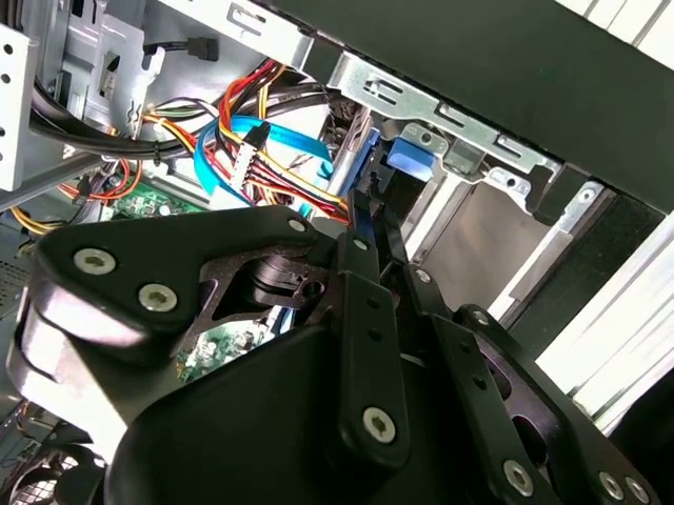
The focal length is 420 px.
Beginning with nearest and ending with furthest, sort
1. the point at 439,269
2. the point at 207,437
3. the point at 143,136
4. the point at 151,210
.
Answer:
1. the point at 207,437
2. the point at 143,136
3. the point at 439,269
4. the point at 151,210

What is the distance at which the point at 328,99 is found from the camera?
23.8 centimetres

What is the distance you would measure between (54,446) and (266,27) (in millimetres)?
367

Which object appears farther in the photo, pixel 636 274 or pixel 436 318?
pixel 636 274

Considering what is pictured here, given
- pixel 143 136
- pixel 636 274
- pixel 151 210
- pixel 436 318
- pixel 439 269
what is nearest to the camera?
pixel 436 318

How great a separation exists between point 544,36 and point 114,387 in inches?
5.38

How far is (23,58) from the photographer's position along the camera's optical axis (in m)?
0.139

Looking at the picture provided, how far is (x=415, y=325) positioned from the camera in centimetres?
10.8

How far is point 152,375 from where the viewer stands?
7.1cm

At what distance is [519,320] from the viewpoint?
16.0 centimetres

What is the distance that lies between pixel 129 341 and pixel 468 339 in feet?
0.241

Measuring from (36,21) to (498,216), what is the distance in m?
0.243

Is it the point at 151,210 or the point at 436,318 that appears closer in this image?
the point at 436,318

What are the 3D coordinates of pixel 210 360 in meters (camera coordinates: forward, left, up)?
(0.383, 0.116, -0.102)

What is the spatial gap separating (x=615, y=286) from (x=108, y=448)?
1.283 ft

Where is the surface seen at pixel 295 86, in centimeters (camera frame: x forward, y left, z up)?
(23.0, 2.2, 9.1)

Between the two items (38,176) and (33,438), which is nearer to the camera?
(38,176)

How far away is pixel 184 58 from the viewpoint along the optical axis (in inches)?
11.14

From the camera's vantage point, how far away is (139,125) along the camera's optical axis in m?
0.250

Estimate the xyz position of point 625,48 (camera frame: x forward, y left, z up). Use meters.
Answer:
(0.118, -0.083, 0.058)

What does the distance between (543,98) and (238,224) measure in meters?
0.098

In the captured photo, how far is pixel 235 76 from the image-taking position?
0.946 ft

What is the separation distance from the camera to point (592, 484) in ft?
0.254
